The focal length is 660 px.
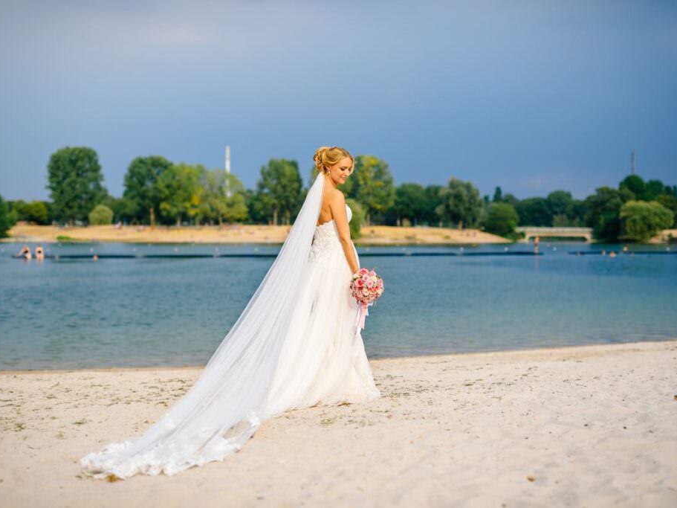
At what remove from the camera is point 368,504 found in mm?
4887

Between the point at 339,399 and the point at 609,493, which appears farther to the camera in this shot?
the point at 339,399

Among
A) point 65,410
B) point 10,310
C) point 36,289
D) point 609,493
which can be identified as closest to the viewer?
point 609,493

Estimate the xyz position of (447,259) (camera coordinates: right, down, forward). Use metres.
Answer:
(12.27, 0.59, 74.15)

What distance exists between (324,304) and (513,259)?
2742 inches

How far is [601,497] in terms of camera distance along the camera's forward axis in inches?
191

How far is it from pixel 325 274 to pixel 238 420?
198cm

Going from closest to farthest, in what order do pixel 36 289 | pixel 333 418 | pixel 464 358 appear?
1. pixel 333 418
2. pixel 464 358
3. pixel 36 289

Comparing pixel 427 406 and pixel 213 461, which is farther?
pixel 427 406

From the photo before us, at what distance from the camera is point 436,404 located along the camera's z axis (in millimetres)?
7638

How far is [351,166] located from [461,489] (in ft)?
12.8

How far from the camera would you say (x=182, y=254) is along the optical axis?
79.5 meters

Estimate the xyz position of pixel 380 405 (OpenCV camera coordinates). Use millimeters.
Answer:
(488, 1747, 7606)

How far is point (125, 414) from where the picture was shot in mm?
7871

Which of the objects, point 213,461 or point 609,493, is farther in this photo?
point 213,461

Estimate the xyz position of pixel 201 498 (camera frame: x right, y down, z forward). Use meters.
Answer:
(-1.05, 1.88, 5.06)

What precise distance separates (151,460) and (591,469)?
3.65 m

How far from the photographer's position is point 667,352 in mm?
12604

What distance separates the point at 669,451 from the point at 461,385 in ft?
11.8

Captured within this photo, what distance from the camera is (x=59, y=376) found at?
1187 cm

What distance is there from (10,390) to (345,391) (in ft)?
18.5

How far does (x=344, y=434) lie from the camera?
647 centimetres

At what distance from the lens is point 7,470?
18.8ft
